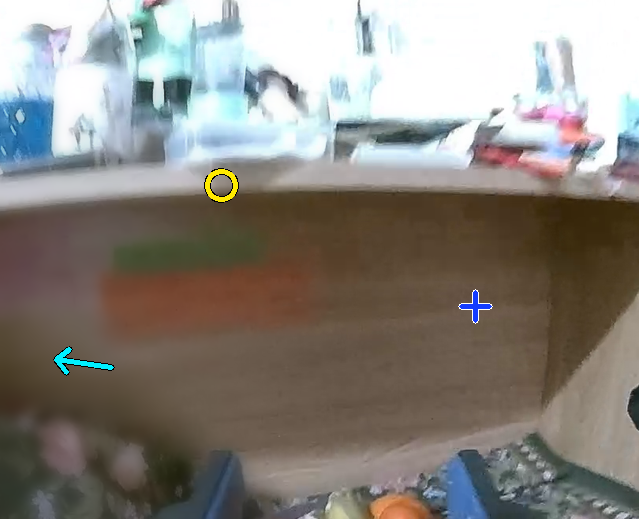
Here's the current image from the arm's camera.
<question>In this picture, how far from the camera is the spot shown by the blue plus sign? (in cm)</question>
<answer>54.0 centimeters</answer>
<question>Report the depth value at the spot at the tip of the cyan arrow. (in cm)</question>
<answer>42.6 centimeters</answer>
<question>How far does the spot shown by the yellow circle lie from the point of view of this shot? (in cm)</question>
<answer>24.7 centimeters</answer>
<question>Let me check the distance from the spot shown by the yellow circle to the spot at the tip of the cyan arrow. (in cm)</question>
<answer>30.6 centimeters</answer>
